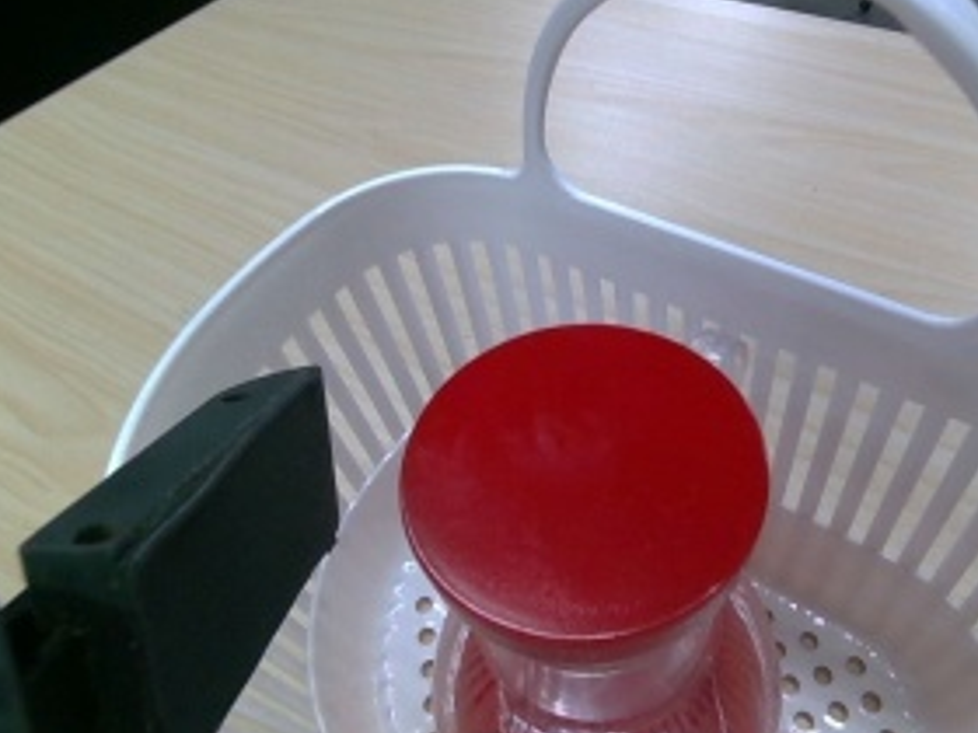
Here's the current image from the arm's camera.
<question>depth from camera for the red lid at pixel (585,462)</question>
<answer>Looks like 8.7 centimetres.</answer>
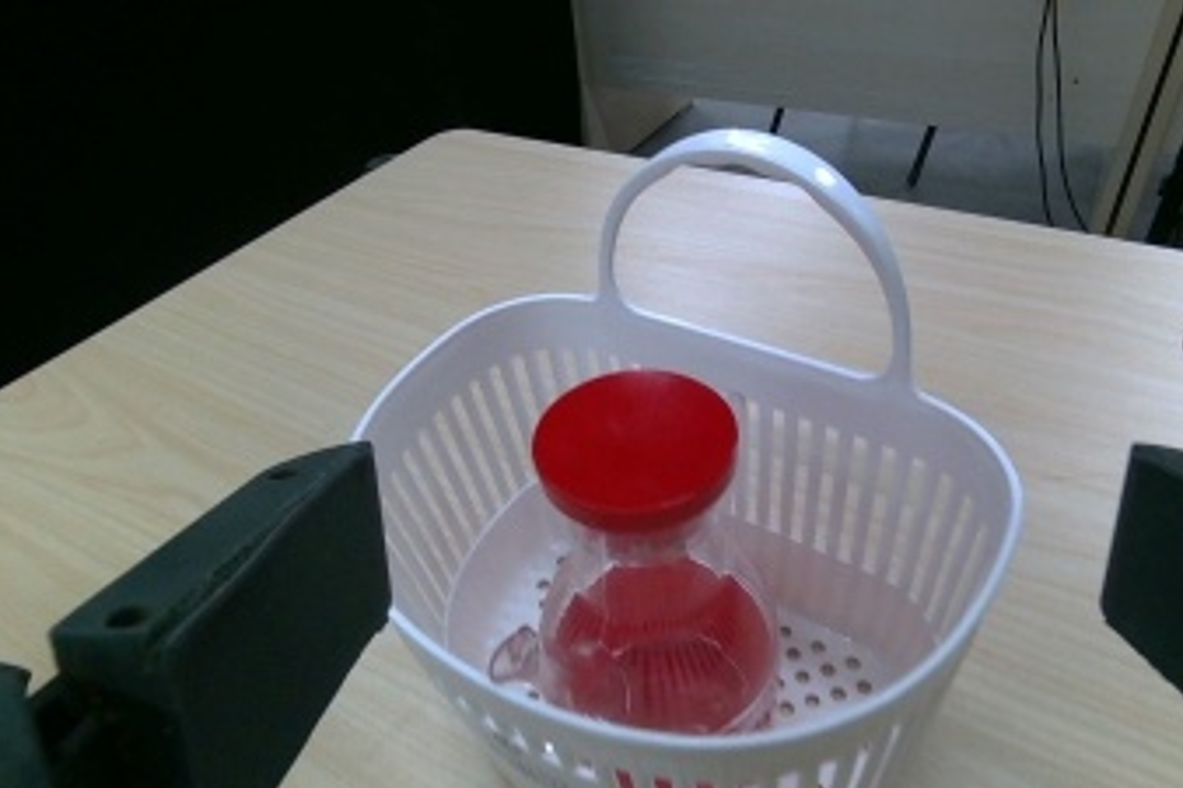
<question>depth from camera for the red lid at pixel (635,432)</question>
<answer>Looks like 15.7 centimetres.</answer>
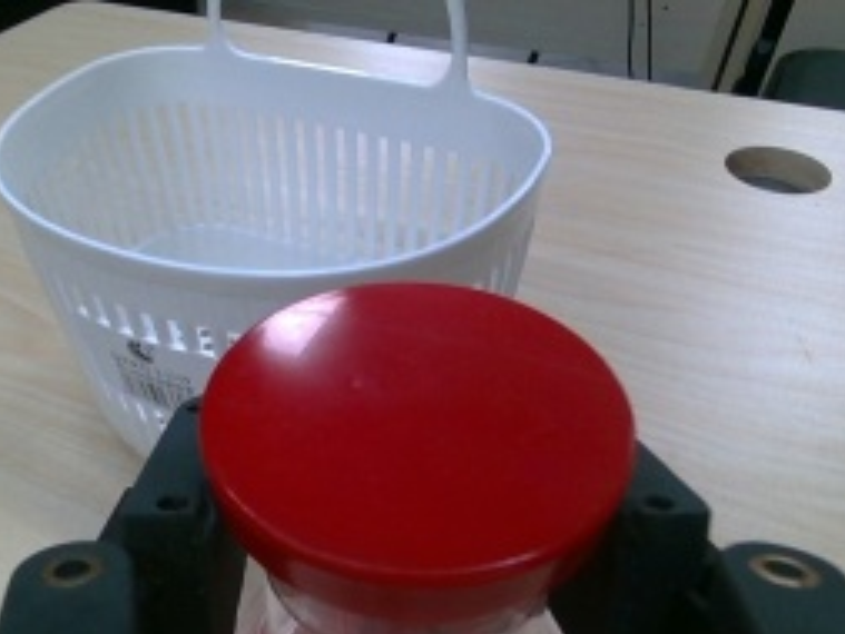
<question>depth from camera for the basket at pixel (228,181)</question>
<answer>Looks like 28.7 centimetres.</answer>
